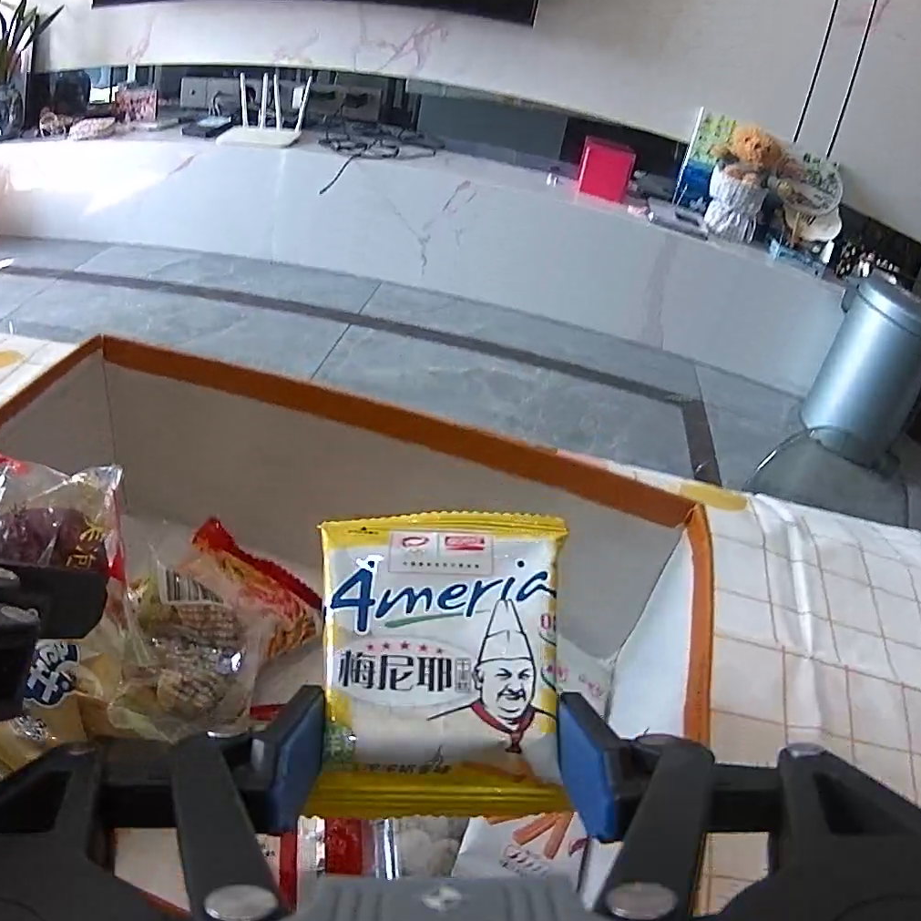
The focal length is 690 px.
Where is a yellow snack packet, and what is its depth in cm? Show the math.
Pixel: (445, 638)
Edges: (324, 665), (555, 664)
Apparent size = √((555 − 324)² + (665 − 664)²) = 231 px
True size ≈ 4.7 cm
Distance = focal length × true size ÷ apparent size = 690 × 4.7 ÷ 231 = 14.0 cm
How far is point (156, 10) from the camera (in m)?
1.268
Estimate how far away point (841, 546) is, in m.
0.443
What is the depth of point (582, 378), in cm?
135.0
